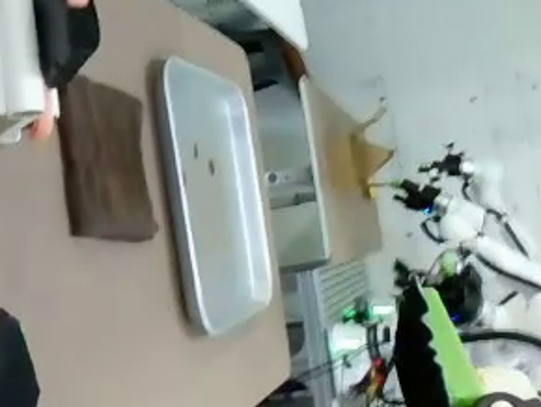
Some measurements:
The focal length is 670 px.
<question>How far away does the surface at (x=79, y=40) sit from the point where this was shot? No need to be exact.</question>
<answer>40 cm</answer>
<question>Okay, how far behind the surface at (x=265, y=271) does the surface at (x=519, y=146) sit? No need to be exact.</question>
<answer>284 cm</answer>
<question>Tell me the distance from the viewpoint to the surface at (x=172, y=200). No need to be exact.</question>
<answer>83 cm</answer>
